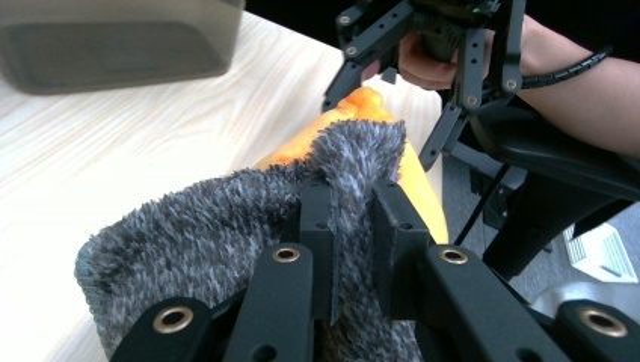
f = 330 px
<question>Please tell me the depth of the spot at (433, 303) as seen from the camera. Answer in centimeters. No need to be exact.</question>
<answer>7 cm.</answer>
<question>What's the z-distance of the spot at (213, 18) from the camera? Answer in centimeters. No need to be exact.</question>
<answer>31 cm.</answer>
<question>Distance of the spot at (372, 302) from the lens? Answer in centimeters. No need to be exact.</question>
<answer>9 cm.</answer>
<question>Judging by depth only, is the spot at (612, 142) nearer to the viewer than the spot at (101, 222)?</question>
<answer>No.</answer>
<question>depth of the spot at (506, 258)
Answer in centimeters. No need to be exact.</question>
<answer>50 cm.</answer>
